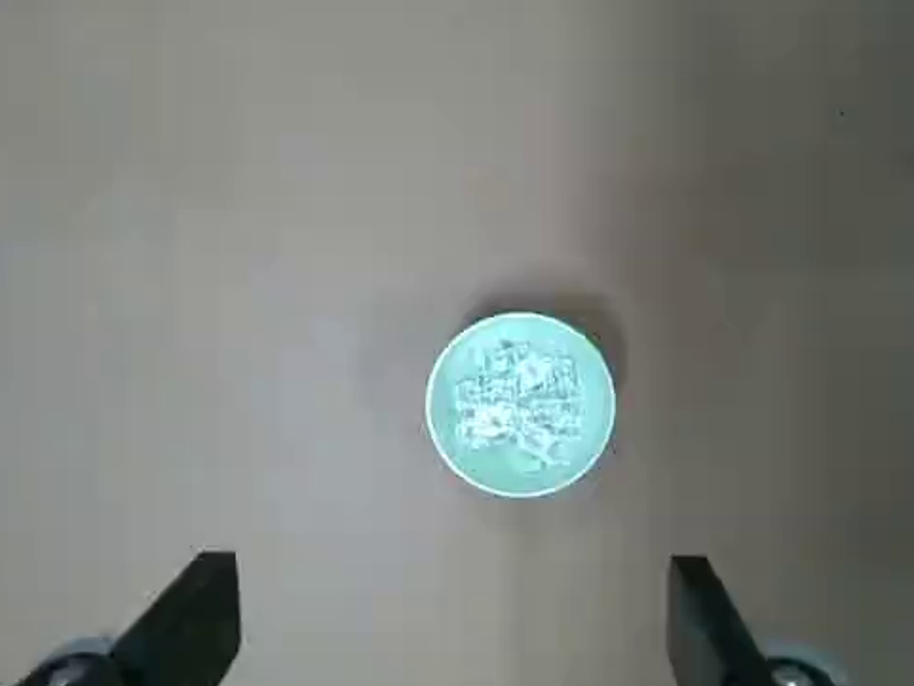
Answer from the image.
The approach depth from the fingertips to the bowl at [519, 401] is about 40.5 cm.
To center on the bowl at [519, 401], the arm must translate right.
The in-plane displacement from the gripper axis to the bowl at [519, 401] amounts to 1.8 cm right and 5.7 cm down.
